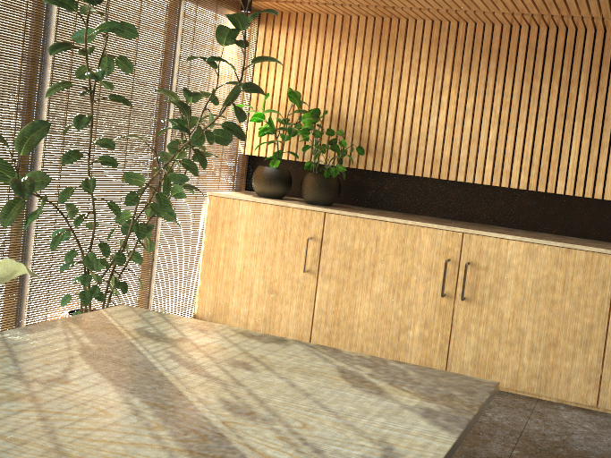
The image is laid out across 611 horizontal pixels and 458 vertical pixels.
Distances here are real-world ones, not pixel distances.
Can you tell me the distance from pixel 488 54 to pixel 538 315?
235 cm

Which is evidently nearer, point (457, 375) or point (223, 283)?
point (457, 375)

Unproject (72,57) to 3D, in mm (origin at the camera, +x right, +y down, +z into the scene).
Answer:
(-1585, -1168, 5485)

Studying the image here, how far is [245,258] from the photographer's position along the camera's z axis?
7280 millimetres

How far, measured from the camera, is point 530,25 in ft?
22.7

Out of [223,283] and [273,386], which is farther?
[223,283]

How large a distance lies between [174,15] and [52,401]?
462 cm

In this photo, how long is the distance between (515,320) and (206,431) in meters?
4.45

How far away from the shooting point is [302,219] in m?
7.03

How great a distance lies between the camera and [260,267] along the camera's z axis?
7.22m

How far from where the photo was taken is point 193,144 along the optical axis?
4929 mm

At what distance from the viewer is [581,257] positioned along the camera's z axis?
609cm

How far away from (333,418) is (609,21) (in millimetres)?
4802

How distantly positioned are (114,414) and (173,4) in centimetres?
471

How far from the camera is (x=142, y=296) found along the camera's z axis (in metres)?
6.72

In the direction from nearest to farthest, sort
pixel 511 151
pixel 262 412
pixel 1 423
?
pixel 1 423, pixel 262 412, pixel 511 151

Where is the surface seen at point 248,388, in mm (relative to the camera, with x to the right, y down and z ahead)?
(-195, 549, 2784)

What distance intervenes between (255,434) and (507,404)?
163 inches

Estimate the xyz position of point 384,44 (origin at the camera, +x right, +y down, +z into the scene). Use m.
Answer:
(0.73, -1.72, 7.28)

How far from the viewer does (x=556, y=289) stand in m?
6.18

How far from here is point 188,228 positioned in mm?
7191

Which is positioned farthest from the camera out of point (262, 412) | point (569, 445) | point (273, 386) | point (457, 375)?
point (569, 445)

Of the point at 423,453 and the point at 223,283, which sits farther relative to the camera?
the point at 223,283
